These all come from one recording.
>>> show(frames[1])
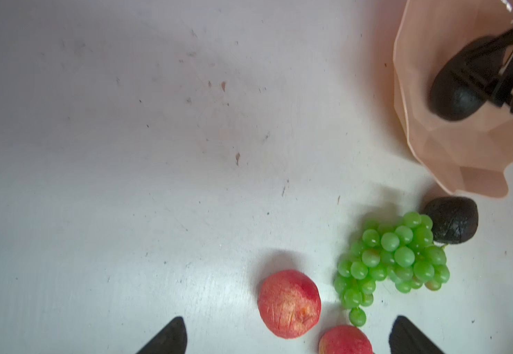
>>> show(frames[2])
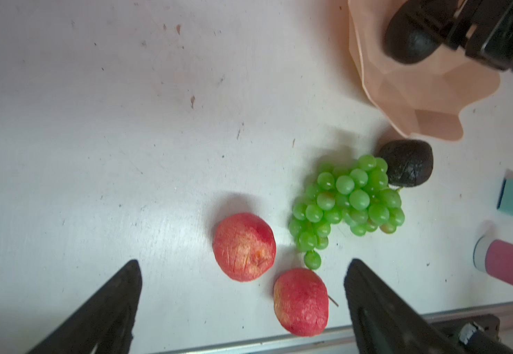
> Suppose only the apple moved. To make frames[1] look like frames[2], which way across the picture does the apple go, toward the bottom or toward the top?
Toward the top
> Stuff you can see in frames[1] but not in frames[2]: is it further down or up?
Up
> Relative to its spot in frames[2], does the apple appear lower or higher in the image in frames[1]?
Lower
